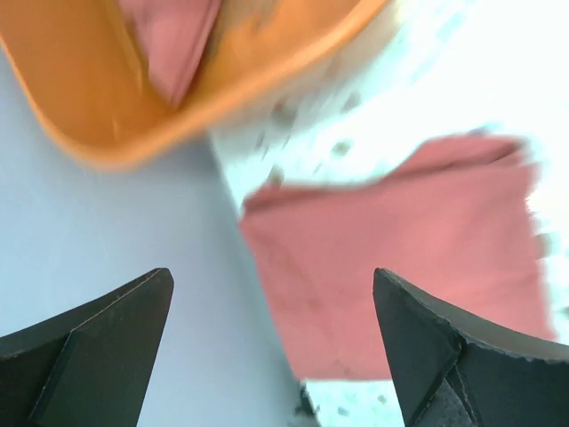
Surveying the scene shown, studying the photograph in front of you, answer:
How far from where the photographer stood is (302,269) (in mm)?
395

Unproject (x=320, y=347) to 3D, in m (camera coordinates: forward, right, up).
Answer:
(0.416, 0.036, -0.158)

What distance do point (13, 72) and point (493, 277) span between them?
457mm

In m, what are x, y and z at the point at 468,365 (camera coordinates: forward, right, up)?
(0.071, 0.037, -0.031)

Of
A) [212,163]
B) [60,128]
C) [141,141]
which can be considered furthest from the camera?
[212,163]

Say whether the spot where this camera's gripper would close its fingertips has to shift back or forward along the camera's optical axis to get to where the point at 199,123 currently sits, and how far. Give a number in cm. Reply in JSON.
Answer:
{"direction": "forward", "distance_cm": 7.5}

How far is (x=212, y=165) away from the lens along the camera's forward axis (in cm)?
42.5

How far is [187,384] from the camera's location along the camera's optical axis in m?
0.347

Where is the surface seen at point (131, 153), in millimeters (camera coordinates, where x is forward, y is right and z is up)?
(256, -118, 47)

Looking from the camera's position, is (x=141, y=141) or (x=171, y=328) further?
(x=171, y=328)

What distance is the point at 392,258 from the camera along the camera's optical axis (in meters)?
0.352

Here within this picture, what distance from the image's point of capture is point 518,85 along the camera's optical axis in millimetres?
280

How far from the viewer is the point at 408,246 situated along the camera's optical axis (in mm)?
343

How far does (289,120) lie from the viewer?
0.359m

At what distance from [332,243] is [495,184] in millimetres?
162

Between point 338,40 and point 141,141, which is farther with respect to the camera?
point 141,141

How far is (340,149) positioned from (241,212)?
140 millimetres

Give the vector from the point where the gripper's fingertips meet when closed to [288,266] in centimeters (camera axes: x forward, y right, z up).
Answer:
(25.1, 0.6, -3.3)

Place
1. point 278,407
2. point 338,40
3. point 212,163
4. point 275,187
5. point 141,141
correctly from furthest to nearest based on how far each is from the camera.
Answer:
point 278,407, point 212,163, point 275,187, point 141,141, point 338,40

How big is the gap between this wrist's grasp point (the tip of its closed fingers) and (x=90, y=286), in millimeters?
215

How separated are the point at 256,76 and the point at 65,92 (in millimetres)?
198

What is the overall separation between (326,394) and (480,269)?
24.9 centimetres

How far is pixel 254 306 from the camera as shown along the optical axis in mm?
458

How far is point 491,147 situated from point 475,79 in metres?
0.059

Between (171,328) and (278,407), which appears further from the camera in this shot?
(278,407)

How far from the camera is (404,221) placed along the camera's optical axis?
337mm

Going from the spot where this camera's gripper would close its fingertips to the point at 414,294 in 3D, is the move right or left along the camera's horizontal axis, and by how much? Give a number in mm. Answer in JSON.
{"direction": "right", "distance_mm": 47}
